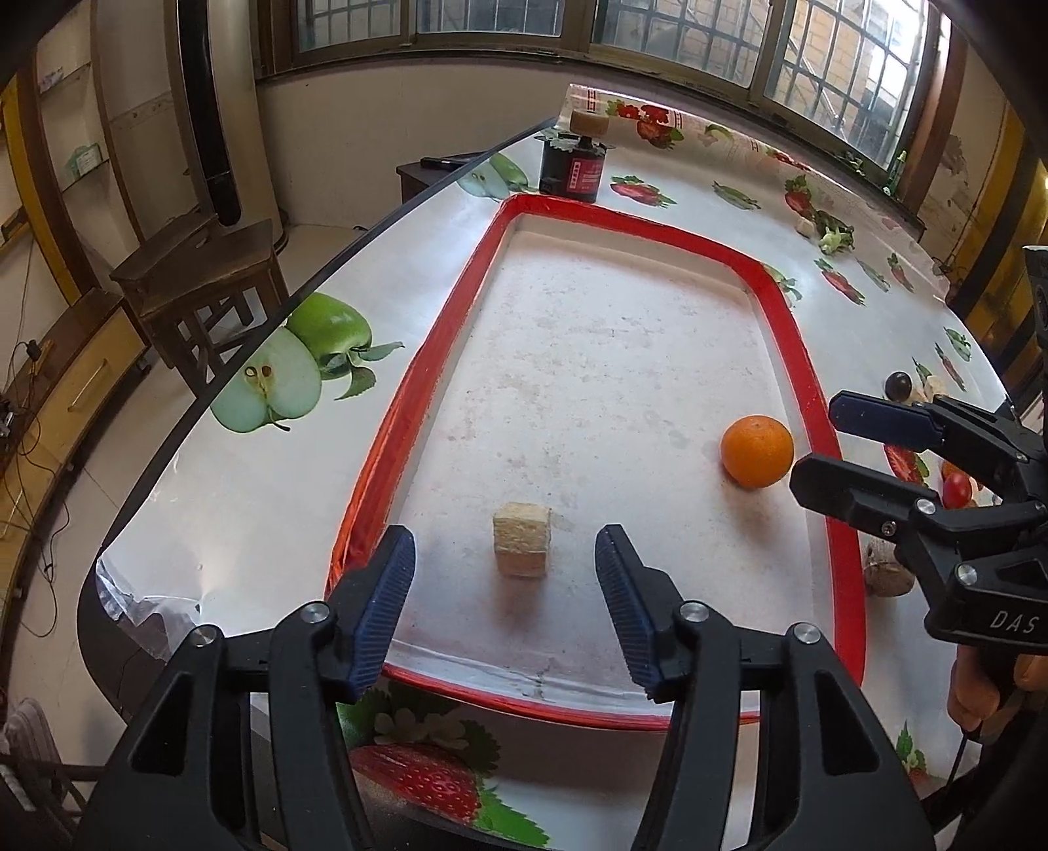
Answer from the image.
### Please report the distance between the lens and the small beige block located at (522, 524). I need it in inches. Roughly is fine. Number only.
5

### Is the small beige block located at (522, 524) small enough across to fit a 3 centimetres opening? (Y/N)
Y

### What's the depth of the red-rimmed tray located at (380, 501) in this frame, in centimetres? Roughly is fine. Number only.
14

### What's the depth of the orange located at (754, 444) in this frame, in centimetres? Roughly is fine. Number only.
15

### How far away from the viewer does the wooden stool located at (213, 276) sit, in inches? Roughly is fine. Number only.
28

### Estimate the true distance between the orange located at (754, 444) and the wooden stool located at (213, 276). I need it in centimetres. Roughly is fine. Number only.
103

